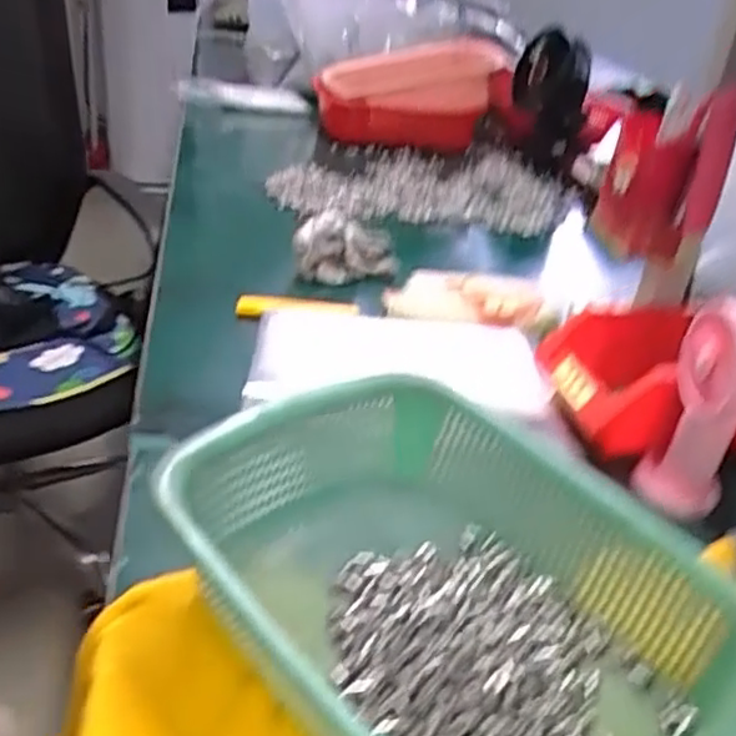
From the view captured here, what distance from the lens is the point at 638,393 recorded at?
586 millimetres

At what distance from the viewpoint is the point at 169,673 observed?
39.6cm

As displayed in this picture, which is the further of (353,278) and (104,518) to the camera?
(104,518)

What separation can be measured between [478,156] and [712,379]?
96.7 cm

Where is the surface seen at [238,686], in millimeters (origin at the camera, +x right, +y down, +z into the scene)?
(-64, 158, 391)

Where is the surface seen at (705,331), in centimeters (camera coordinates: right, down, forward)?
(23.1, -2.5, 54.9)

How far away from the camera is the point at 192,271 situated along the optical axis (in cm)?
109.3

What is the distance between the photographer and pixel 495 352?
0.799 metres

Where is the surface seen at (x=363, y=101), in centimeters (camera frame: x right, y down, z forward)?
(-0.6, -45.0, 139.8)

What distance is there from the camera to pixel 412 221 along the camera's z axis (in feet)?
3.577

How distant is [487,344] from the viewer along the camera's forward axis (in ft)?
2.600

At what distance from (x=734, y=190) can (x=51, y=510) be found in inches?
50.98

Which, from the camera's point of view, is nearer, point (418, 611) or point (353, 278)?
point (418, 611)

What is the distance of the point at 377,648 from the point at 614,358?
1.221ft

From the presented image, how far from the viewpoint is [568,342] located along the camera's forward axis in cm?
67.5

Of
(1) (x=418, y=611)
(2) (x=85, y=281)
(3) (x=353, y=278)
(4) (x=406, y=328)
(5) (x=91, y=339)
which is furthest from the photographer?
(2) (x=85, y=281)

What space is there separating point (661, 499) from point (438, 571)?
21.1cm

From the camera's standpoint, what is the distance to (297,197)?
111.7 centimetres

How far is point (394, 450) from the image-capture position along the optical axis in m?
0.513

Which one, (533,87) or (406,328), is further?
(533,87)

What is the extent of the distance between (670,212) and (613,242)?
0.084m

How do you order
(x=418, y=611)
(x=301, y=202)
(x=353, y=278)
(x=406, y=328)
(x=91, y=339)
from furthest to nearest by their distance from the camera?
(x=91, y=339) > (x=301, y=202) > (x=353, y=278) > (x=406, y=328) > (x=418, y=611)

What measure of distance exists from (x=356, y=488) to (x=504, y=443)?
0.099 m
